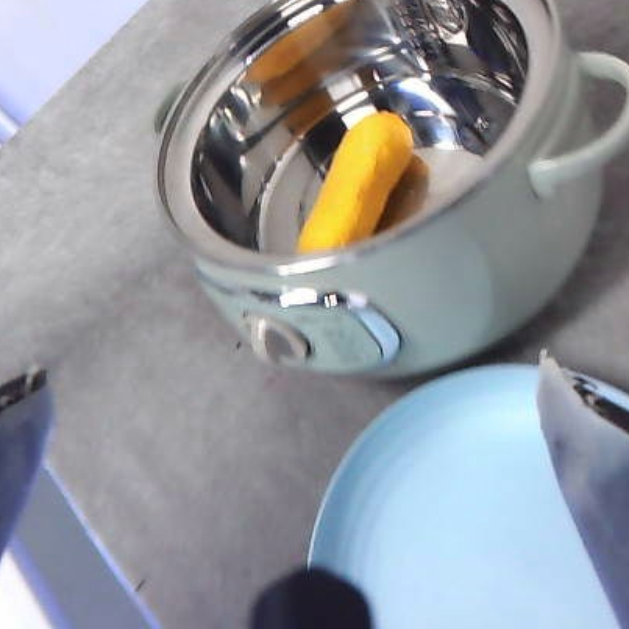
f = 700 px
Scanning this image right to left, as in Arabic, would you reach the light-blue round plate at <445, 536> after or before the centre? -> Before
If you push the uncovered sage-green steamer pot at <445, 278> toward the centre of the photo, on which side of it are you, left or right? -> Right
